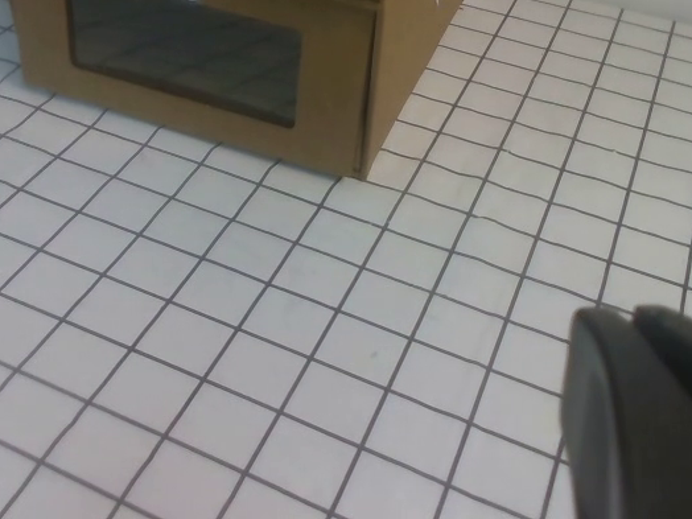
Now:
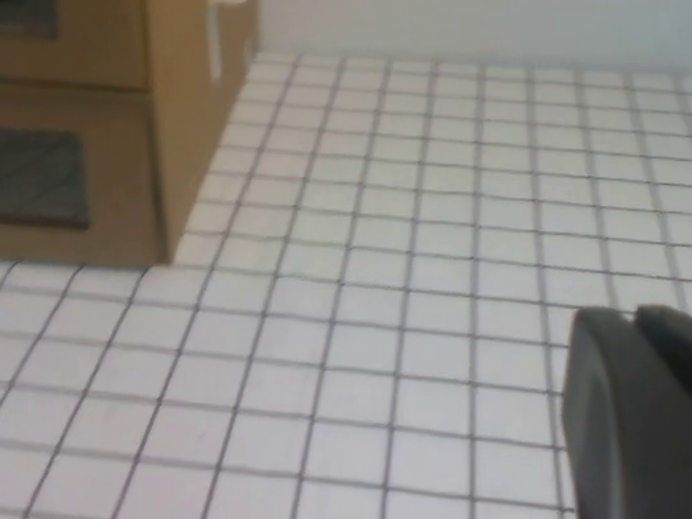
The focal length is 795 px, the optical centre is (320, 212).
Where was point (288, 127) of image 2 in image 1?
[503, 62]
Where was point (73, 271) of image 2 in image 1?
[269, 164]
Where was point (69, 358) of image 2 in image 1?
[257, 247]
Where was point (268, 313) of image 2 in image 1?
[457, 251]
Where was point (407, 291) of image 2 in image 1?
[609, 263]
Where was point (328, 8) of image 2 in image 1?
out of view
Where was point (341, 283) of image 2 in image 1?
[538, 238]
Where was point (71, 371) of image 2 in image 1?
[258, 261]
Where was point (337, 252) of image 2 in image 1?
[538, 206]
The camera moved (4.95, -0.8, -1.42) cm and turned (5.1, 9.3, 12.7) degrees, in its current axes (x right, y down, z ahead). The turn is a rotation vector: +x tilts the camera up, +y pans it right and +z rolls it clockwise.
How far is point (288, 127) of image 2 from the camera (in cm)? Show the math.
Same point in image 1: (503, 62)
Lens distortion: small
With the camera's turn undone = (503, 62) rotated by (-5.1, -9.3, -12.7) degrees = (342, 115)
Parallax in x = 342 - 288 = 54 px
Pixels from centre = 342 - 320 = 22 px
Depth = (focal length * move right - pixels from centre * move ahead) / parallax = (795 * 4.95 - 22 * (-1.42)) / 54 = (3935.25 - (-31.24)) / 54 = 3966.49 / 54 = 73.5 cm
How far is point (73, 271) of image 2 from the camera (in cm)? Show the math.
Same point in image 1: (269, 164)
Lens distortion: small
With the camera's turn undone = (269, 164) rotated by (-5.1, -9.3, -12.7) degrees = (136, 261)
Parallax in x = 136 - 73 = 63 px
Pixels from centre = 136 - 320 = -184 px
Depth = (focal length * move right - pixels from centre * move ahead) / parallax = (795 * 4.95 - (-184) * (-1.42)) / 63 = (3935.25 - 261.28) / 63 = 3673.97 / 63 = 58.3 cm
